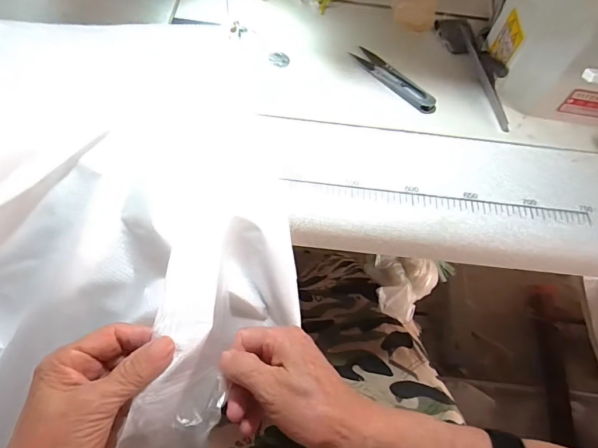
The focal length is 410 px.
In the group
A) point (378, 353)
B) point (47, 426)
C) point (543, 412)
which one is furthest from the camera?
point (543, 412)

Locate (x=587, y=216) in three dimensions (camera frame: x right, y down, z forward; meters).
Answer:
(0.235, -0.006, 0.331)

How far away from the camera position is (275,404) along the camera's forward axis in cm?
25.7

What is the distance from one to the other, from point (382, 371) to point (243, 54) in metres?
0.356

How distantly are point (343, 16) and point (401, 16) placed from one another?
61 millimetres

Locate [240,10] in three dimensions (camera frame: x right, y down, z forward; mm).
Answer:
(-59, -216, 412)

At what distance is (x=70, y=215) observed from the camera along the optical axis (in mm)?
299

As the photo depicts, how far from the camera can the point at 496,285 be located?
1014mm

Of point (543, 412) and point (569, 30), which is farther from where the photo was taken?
point (543, 412)

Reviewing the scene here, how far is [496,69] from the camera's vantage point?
0.384 metres

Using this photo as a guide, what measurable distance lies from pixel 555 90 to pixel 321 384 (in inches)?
12.41

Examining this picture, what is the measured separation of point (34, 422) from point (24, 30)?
25.9 centimetres

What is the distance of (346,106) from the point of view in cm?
37.2

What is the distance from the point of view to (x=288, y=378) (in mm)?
264

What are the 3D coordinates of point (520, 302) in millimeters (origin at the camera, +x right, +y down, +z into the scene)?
(534, 189, 982)

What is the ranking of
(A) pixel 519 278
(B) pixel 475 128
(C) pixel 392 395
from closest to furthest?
(B) pixel 475 128 < (C) pixel 392 395 < (A) pixel 519 278

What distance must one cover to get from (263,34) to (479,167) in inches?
9.56

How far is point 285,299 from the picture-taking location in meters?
0.328

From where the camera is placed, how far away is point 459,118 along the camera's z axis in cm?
37.3

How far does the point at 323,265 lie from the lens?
2.223 ft

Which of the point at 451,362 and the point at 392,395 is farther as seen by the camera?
the point at 451,362

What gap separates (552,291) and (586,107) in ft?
2.162

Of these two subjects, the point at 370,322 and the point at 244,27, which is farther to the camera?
the point at 370,322
